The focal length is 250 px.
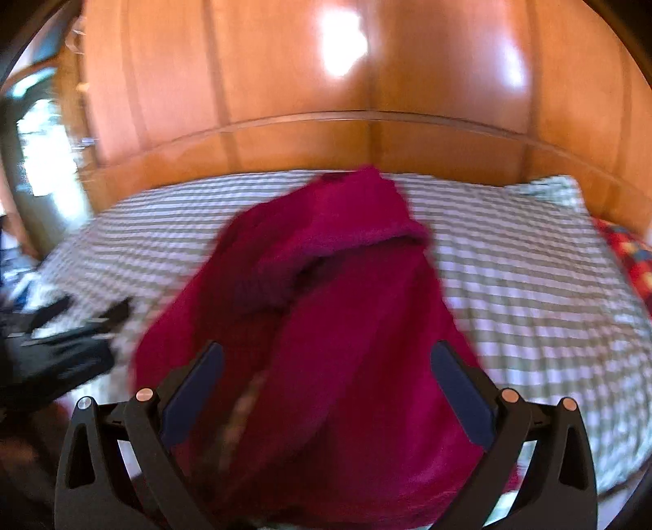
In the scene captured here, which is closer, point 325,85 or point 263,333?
point 263,333

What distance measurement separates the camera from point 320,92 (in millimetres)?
475

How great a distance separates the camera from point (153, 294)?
1.116 ft

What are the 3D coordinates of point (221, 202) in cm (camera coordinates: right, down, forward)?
(-23.9, -15.8, 52.8)

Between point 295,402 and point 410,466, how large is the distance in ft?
0.36

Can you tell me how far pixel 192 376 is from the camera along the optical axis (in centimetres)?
8.0

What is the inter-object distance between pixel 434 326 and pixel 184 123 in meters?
0.83

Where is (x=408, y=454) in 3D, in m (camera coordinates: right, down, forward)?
(0.065, 0.144, 0.155)

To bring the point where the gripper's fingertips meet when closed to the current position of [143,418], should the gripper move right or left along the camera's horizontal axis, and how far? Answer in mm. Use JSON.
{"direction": "left", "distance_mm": 57}

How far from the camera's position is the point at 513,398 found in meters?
0.06

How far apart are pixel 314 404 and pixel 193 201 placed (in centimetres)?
57.3

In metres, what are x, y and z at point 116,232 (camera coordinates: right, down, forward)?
(-0.608, -0.115, 0.542)

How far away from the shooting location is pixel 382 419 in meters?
0.18

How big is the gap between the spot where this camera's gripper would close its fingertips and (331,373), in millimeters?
95

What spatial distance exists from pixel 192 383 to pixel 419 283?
0.25 m

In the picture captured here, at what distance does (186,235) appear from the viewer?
0.45m

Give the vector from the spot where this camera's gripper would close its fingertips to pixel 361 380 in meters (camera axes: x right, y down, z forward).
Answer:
(0.030, 0.058, 0.077)

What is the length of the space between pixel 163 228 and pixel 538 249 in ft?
2.45

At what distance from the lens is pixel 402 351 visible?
222 mm

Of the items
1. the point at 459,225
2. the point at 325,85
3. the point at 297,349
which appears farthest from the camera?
the point at 325,85

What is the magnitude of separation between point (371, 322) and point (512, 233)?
1.013 feet

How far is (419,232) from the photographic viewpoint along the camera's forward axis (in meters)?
0.30

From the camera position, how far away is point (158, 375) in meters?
0.20

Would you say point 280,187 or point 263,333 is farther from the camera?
point 280,187

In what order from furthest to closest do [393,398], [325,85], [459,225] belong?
[325,85]
[459,225]
[393,398]

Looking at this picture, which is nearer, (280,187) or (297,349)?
(297,349)

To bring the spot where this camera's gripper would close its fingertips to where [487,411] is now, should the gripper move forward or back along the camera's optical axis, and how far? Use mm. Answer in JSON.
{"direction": "back", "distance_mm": 68}
